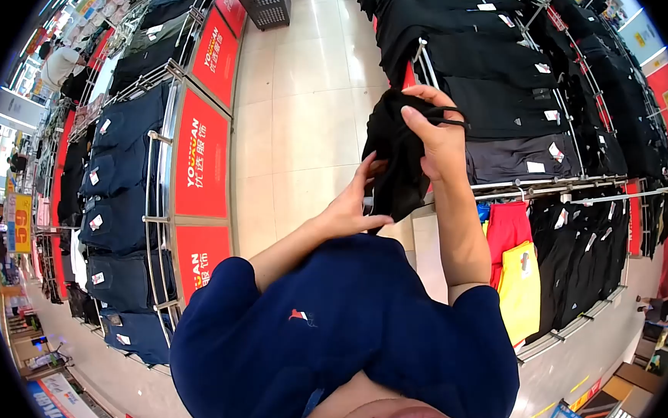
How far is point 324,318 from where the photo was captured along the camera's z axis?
25.8 centimetres

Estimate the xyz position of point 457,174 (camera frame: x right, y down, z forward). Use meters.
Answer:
(0.158, -0.044, 0.271)

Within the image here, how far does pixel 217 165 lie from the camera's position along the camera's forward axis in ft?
4.362

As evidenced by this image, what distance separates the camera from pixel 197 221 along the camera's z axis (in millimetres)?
1058

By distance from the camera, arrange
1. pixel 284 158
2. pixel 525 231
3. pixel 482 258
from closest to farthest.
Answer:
pixel 482 258, pixel 525 231, pixel 284 158

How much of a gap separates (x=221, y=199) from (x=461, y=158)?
4.439 ft

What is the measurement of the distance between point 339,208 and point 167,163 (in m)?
0.916

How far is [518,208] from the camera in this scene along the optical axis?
0.562 m

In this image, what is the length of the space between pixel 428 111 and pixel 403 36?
82.7 cm

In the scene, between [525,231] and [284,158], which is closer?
[525,231]

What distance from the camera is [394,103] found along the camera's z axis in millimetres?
261

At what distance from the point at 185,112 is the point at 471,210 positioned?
48.91 inches

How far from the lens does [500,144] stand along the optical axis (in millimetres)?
701

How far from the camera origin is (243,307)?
0.250 m

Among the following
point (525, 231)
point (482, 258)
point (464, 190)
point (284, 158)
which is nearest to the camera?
point (464, 190)

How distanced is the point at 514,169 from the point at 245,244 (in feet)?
5.135

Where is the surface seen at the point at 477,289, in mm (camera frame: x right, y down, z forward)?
(224, 126, 303)

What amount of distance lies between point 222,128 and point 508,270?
1.633m

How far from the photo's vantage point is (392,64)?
0.955 meters

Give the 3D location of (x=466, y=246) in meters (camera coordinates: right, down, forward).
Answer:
(0.206, 0.059, 0.323)

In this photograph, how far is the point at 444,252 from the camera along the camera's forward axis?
362mm

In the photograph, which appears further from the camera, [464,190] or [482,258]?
[482,258]
